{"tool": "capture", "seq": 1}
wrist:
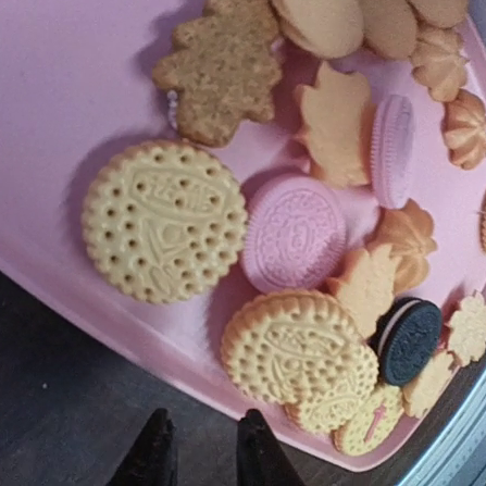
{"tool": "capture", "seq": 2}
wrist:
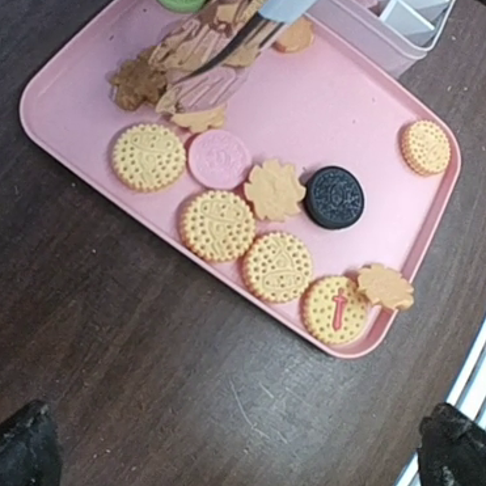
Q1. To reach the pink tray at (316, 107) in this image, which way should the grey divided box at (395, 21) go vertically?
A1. down

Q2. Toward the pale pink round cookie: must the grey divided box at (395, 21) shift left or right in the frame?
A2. left

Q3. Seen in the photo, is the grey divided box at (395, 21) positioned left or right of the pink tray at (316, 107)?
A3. right

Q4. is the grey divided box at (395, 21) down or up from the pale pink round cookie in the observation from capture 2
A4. up

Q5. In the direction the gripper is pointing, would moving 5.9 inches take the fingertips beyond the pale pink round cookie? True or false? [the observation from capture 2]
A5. false

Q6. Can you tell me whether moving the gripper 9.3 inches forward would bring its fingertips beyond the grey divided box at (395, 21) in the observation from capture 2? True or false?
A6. false

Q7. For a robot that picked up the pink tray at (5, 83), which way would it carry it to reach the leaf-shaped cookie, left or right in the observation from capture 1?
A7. right

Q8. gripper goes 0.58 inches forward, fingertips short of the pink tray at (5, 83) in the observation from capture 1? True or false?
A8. true

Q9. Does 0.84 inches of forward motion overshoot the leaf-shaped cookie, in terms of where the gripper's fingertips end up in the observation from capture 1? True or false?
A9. false

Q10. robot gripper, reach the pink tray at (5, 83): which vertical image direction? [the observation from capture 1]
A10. up

